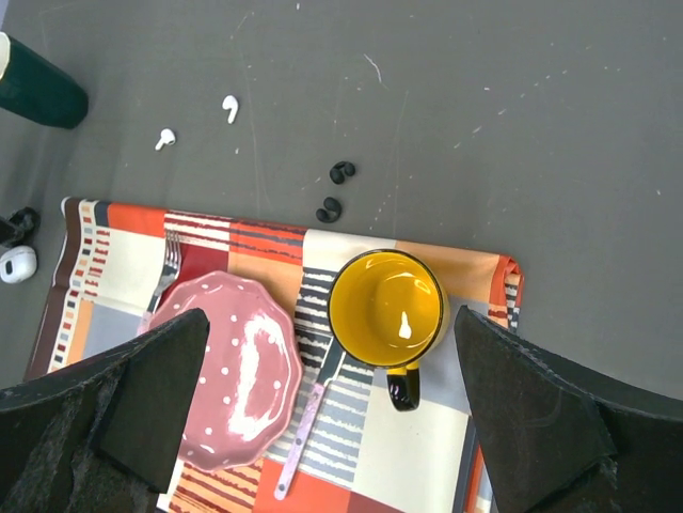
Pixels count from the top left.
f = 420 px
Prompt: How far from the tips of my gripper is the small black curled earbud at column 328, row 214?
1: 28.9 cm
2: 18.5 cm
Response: 1

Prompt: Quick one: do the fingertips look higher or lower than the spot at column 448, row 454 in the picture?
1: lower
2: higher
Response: 2

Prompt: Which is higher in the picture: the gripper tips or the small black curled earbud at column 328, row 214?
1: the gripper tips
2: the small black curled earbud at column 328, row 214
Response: 2

